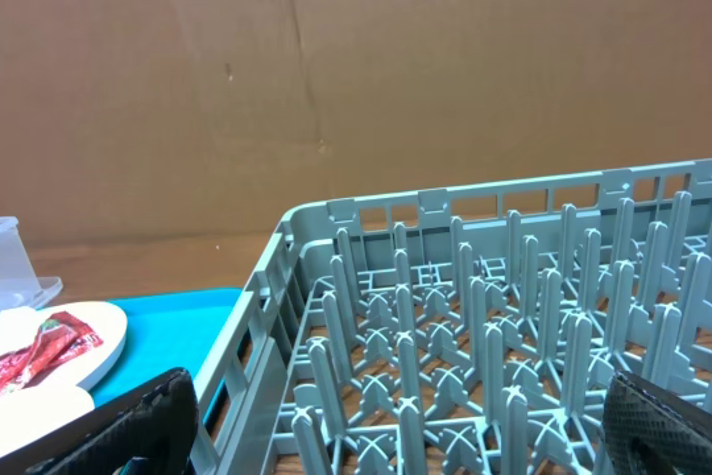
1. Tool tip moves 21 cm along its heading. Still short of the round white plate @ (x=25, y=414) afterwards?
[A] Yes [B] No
B
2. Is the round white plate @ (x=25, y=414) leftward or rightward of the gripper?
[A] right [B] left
B
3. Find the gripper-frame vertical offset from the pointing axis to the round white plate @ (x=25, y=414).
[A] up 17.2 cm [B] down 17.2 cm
B
